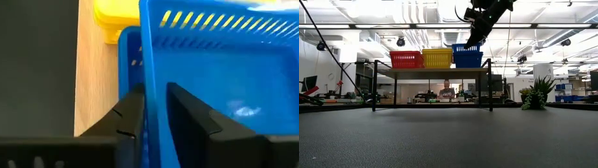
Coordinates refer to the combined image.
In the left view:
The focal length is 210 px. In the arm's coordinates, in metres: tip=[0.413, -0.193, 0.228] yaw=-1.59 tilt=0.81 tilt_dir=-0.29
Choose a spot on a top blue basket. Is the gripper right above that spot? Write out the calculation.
Top blue basket: at (232, 78)
Spot straight below the gripper: (106, 131)
Gap right in the picture: about 0.077 m
Gap up in the picture: about 0.027 m
Picture right, in the arm's axes = (cos(yaw), sin(yaw)) = (cos(-1.59), sin(-1.59)) = (-0.019, -1.000)
Picture up, in the arm's axes = (-sin(yaw), cos(yaw)) = (1.000, -0.019)
Move = gap right * picture right + gap up * picture up = 0.077 * (-0.019, -1.000) + 0.027 * (1.000, -0.019) = (0.026, -0.078) m
Goal = tip + move = (0.413, -0.193) + (0.026, -0.078) = (0.439, -0.271) m
Distance to move = sqrt(0.026^2 + (-0.078)^2) = 0.082 m
Lined up (within 0.02 m)? 0.082 >= 0.02, so no
